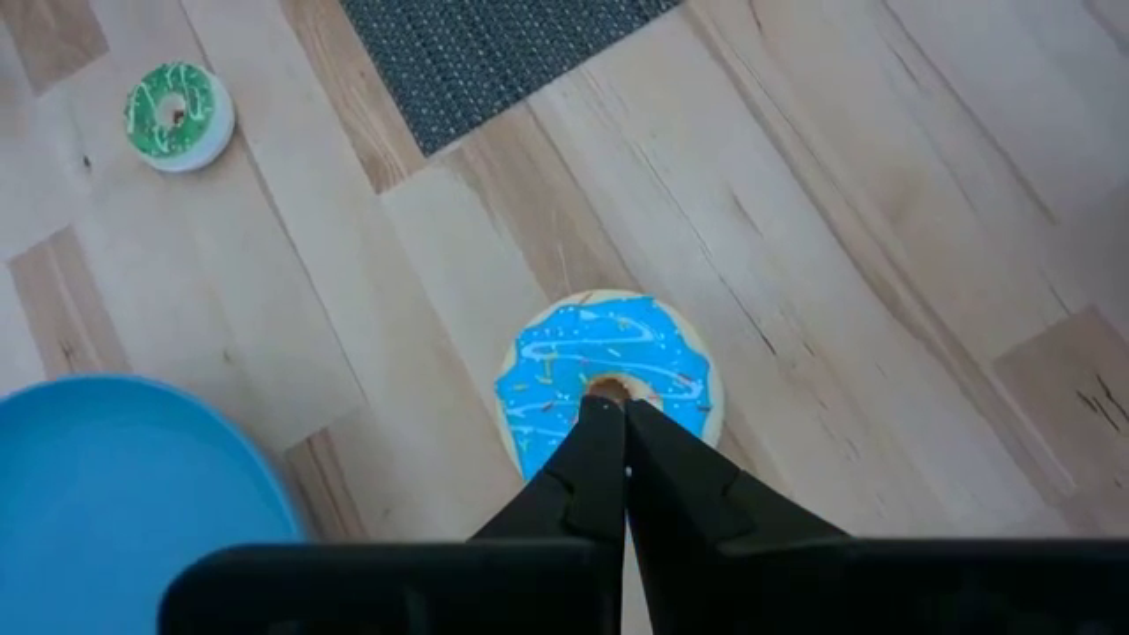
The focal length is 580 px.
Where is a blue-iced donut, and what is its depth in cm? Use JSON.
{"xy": [605, 336], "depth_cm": 20.3}
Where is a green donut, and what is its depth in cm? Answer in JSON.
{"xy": [170, 106], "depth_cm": 25.7}
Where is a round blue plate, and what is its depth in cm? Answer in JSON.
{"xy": [138, 487], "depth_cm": 24.1}
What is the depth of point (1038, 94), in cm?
22.4
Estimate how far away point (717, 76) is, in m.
0.242
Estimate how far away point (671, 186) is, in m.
0.238
